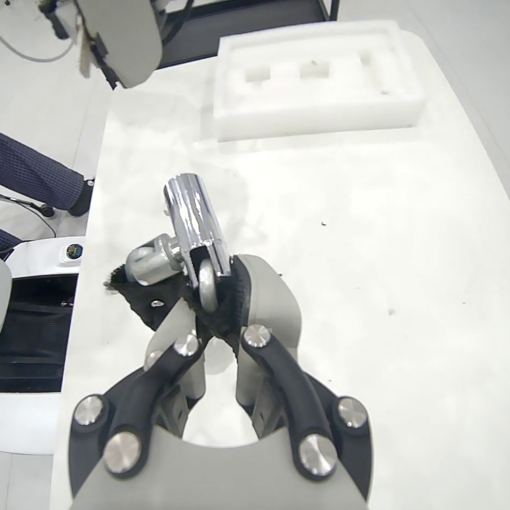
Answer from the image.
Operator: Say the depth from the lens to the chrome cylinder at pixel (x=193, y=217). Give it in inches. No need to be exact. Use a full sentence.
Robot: In this image, the depth of the chrome cylinder at pixel (x=193, y=217) is roughly 4 inches.
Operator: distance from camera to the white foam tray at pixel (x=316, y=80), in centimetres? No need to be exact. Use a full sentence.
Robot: The estimated depth of the white foam tray at pixel (x=316, y=80) from the camera is 38 centimetres.
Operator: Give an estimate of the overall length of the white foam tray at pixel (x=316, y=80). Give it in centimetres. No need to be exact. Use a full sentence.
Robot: The estimated length of the white foam tray at pixel (x=316, y=80) is 30 centimetres.
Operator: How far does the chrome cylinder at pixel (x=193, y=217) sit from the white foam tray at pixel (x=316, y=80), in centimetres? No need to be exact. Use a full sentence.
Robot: The chrome cylinder at pixel (x=193, y=217) lies at a distance from the white foam tray at pixel (x=316, y=80) of about 43 centimetres.
